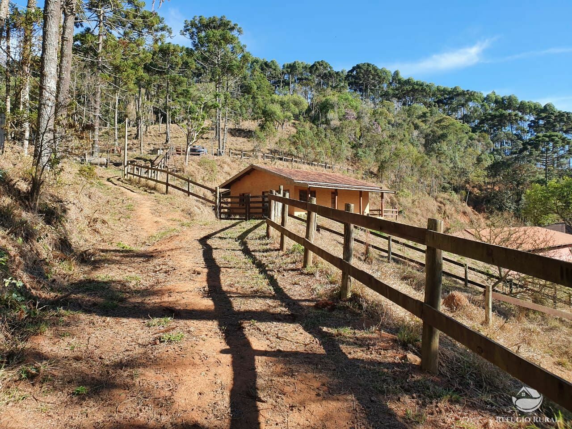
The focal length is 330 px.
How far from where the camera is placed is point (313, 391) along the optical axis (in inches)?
111

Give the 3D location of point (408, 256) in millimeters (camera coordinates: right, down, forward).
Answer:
(7035, 2405, 19203)

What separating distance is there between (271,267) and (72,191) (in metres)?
6.75

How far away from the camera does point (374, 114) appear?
79750 millimetres

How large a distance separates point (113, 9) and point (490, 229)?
15.2 meters

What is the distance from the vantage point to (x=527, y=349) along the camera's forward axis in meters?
3.96

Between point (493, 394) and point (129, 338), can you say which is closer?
point (493, 394)

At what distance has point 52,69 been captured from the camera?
25.2ft

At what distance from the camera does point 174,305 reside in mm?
4621

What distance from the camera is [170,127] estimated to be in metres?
51.5

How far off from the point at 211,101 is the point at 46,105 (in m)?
34.6

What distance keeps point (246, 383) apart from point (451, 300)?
21.1 ft

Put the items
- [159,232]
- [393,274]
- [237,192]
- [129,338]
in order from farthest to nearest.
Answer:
[237,192], [159,232], [393,274], [129,338]

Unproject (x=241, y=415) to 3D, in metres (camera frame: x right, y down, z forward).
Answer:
(-0.33, 1.52, 2.53)

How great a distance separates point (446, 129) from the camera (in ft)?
249

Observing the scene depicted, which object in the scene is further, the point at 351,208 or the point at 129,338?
the point at 351,208

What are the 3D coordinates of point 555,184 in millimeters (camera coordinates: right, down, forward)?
(27642, -3097, 34250)

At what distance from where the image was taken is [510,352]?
213 centimetres

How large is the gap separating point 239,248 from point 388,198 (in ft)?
132

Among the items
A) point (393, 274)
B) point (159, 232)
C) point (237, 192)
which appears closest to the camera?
point (393, 274)

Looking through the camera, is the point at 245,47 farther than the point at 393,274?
Yes

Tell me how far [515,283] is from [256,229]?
10.5 meters

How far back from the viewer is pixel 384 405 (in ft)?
8.57
